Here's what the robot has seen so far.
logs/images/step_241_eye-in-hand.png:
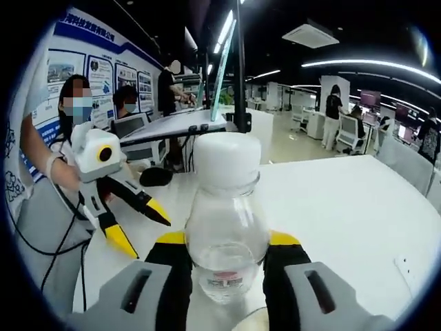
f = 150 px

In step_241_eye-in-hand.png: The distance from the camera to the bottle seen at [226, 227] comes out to 2.5 inches.
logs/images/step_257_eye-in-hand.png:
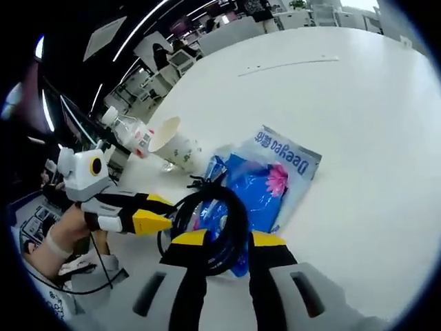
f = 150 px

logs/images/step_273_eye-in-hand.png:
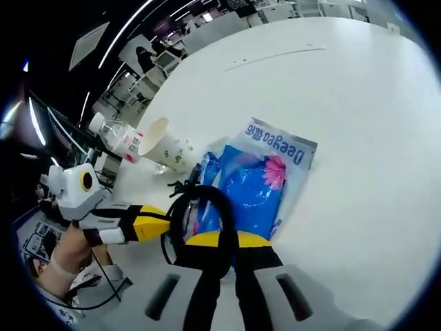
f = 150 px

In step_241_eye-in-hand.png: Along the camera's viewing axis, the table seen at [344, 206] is 9.7 inches out.
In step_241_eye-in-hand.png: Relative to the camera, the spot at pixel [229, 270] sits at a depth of 2.6 inches.
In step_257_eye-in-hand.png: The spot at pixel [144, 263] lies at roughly 7.9 inches from the camera.
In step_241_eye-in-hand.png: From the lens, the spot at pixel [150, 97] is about 124.7 inches away.
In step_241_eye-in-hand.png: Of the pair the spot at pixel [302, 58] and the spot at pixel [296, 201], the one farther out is the spot at pixel [302, 58].
